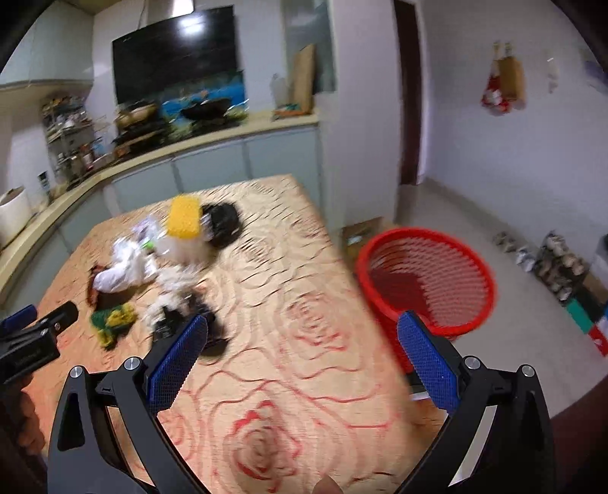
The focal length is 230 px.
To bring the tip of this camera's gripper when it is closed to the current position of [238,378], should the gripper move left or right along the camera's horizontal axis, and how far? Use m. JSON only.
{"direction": "left", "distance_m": 0.059}

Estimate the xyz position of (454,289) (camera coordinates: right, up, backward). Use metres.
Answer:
(0.261, -0.069, -0.336)

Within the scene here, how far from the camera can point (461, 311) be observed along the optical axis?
1.001 ft

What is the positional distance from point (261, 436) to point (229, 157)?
1.127m

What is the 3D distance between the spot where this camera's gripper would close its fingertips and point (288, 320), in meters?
0.115

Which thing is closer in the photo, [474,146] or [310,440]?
[310,440]

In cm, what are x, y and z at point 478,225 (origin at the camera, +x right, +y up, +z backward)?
(144.1, 19.6, -151.1)

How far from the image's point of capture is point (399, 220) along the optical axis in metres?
1.658

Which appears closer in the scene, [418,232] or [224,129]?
[418,232]

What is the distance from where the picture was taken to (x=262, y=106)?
1.405 m

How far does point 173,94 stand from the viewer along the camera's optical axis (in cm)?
113.9

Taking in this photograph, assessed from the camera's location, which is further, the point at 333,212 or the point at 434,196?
the point at 434,196

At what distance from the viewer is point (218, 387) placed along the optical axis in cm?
17.6

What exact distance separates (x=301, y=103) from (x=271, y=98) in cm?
48.7

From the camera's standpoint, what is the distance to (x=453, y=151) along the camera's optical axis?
1694 mm

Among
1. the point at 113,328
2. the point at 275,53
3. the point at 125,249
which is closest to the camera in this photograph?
the point at 113,328

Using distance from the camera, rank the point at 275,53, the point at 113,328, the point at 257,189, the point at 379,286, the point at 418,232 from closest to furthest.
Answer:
the point at 113,328 → the point at 418,232 → the point at 379,286 → the point at 257,189 → the point at 275,53

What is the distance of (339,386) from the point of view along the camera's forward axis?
0.173 m

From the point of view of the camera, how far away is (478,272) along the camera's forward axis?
0.278m

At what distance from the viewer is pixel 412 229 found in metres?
0.358

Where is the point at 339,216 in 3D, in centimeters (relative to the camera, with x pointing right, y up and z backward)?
(19.1, 17.1, -117.6)

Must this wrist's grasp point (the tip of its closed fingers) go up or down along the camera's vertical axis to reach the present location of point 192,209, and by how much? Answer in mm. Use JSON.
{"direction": "up", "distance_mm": 93}

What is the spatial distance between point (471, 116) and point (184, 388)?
228.9cm

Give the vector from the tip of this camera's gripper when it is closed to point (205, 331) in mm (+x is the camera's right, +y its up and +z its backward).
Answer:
(-49, -4, 26)

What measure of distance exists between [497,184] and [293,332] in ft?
6.716

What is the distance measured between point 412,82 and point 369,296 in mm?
2310

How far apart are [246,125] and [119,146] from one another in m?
0.731
